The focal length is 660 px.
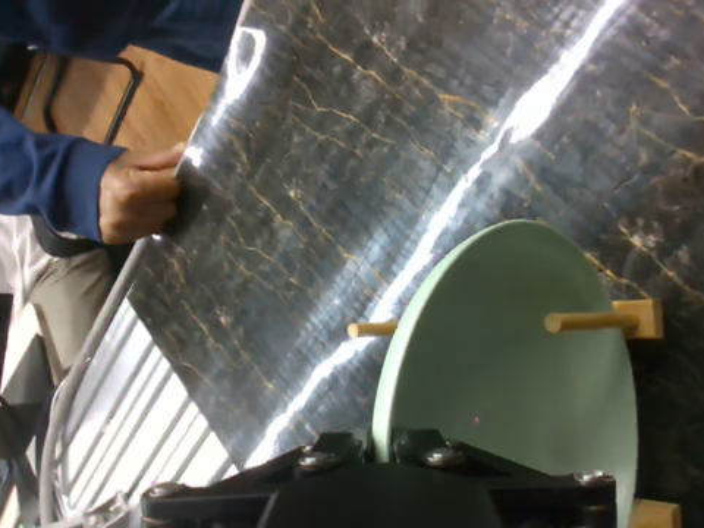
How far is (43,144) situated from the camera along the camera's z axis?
2.100ft

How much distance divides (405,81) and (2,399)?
0.822 meters

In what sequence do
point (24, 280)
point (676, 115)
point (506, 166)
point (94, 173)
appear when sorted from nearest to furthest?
point (676, 115) < point (506, 166) < point (94, 173) < point (24, 280)

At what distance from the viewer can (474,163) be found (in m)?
0.458

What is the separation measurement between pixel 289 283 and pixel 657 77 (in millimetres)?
333

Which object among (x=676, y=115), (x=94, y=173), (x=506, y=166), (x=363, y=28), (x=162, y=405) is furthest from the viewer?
(x=162, y=405)

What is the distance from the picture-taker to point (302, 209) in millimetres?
569

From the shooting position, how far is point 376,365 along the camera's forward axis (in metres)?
0.517

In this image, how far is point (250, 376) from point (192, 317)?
9.9 centimetres

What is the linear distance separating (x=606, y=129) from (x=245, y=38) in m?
0.360

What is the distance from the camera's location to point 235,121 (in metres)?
0.628

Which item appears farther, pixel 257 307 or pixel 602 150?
pixel 257 307

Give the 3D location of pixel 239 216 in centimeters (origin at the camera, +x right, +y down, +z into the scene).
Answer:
(-10.4, -4.5, 62.5)

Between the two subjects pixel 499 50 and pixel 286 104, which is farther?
pixel 286 104

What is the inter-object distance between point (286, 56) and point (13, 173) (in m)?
0.279

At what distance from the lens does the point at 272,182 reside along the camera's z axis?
1.955 ft

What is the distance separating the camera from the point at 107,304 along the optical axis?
2.529 ft

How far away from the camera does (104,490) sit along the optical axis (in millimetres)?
775

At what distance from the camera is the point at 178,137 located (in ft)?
6.983

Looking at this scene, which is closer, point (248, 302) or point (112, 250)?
point (248, 302)

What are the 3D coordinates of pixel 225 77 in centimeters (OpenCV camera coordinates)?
(-12.0, -17.8, 63.9)

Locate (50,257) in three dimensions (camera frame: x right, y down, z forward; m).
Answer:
(-0.621, -0.014, 1.415)

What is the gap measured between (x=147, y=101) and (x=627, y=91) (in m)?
2.070
